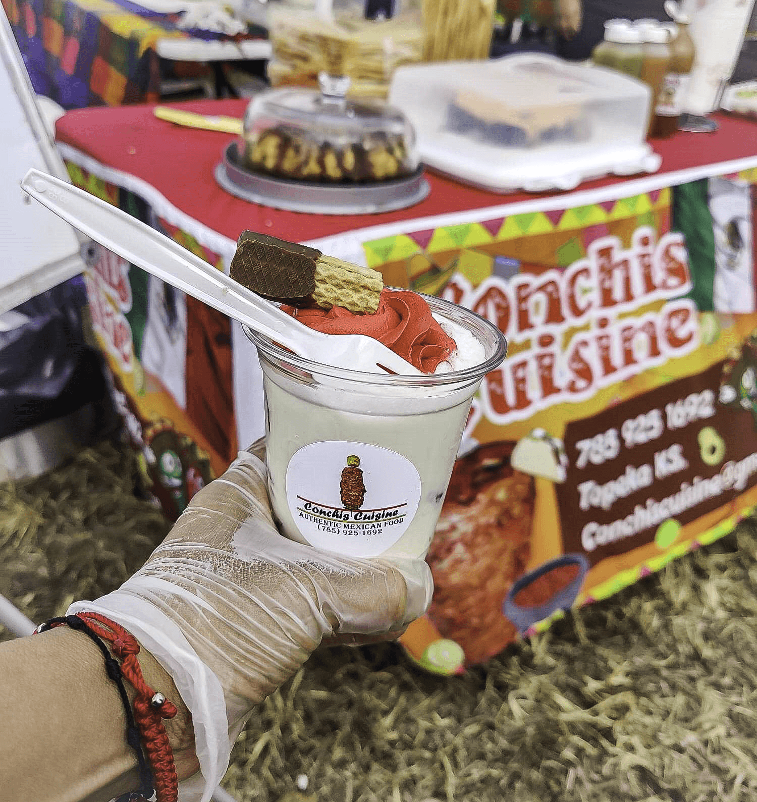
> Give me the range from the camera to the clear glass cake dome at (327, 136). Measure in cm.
Approximately 124.1 cm.
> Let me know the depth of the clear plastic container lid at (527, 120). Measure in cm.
I'd say 134.4 cm.
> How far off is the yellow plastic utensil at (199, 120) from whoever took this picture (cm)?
Maybe 150.4 cm.
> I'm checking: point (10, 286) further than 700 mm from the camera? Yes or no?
Yes
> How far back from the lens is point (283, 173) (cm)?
About 124.2 cm from the camera.
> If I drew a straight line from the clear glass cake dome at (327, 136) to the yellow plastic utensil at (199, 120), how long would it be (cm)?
approx 35.0 cm
